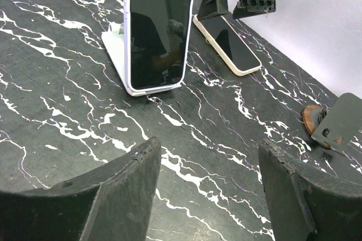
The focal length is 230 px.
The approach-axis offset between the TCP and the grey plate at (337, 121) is 0.165 m.
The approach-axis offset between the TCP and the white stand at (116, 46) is 0.187 m.
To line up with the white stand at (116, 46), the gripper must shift left.
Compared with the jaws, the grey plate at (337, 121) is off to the right.
